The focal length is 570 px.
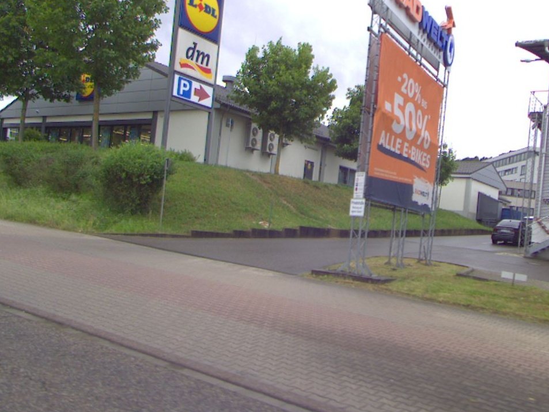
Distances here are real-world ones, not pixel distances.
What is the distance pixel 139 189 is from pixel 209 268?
8181 mm

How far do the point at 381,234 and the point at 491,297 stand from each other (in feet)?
61.6

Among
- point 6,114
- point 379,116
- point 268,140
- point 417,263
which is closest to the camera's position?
point 379,116

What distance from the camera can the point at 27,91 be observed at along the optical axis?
34574 millimetres

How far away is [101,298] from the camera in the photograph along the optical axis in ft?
28.9

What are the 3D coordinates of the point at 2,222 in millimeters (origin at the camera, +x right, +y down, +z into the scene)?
(-9142, 541, 20329)

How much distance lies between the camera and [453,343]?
749 centimetres

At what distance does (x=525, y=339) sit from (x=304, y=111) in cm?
2286

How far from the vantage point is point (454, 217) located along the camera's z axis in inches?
1712

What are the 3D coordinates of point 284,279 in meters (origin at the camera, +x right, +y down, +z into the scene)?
(0.25, 1.57, 12.64)

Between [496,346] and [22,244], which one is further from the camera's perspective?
[22,244]

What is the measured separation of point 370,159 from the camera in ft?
44.9

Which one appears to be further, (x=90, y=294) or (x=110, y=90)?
(x=110, y=90)

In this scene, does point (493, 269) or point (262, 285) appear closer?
point (262, 285)

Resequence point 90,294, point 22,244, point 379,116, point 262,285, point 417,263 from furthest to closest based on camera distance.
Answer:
point 417,263
point 22,244
point 379,116
point 262,285
point 90,294

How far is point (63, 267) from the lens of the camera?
11.3 meters

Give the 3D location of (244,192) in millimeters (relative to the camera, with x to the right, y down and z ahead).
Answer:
(-1293, -582, 26167)

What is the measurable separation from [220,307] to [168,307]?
0.77 m

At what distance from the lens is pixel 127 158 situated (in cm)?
2005

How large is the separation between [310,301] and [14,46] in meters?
28.9

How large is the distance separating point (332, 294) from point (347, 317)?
2128 millimetres

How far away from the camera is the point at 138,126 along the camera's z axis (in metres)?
37.6

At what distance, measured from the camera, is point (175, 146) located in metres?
35.0
